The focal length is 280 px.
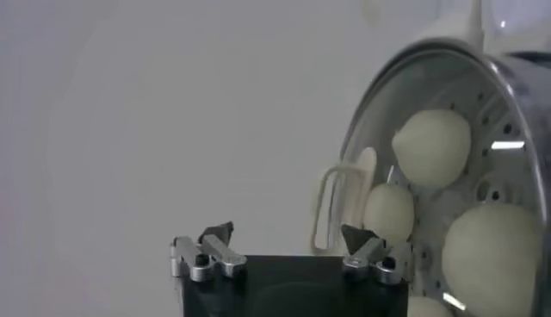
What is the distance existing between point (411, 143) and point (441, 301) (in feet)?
0.48

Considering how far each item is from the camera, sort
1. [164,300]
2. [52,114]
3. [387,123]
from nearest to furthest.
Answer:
[387,123] → [52,114] → [164,300]

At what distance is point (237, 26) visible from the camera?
0.53 meters

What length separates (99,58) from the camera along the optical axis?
1.662 ft

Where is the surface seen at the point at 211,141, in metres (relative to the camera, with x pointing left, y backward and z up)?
(0.125, -0.538, 0.034)

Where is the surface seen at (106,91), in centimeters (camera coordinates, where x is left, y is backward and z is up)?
(31.0, -51.1, 12.3)

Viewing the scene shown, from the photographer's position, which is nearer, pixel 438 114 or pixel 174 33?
pixel 438 114

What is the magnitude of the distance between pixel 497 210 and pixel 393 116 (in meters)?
0.15

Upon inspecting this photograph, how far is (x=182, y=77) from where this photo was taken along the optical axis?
0.52 m

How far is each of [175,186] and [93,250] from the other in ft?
0.65

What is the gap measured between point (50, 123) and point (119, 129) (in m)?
0.12

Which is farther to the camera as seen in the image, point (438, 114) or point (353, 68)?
point (353, 68)

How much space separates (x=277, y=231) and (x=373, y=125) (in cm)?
32.1

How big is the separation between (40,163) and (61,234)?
13.8 cm

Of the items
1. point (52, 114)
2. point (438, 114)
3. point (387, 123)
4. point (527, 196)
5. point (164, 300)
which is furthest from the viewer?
point (164, 300)

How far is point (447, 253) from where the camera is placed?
20.2cm

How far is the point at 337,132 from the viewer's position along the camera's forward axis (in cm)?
56.4

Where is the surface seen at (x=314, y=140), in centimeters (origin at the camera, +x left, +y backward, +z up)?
(-7.5, -56.4, 3.7)

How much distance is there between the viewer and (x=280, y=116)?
0.55m

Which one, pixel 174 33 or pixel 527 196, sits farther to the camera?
pixel 174 33

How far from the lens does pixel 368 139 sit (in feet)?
1.12

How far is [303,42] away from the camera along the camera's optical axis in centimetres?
54.4

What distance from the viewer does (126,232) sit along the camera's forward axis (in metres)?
0.54
